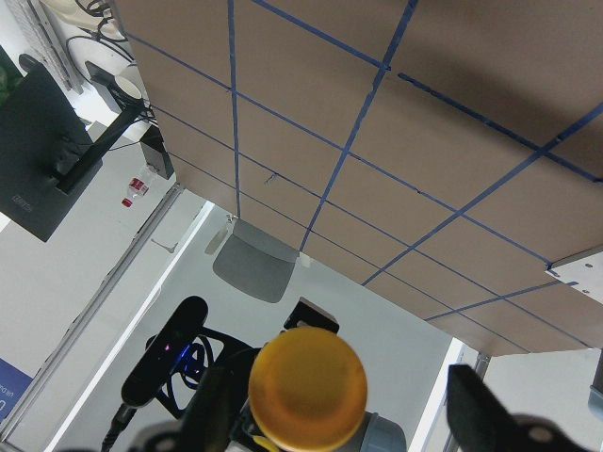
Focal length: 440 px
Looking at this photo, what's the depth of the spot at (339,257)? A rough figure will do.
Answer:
134 cm
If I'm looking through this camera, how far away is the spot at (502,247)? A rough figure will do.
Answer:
83 cm
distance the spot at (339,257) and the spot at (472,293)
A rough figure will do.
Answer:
41 cm
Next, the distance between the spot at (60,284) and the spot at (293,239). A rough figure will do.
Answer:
158 cm
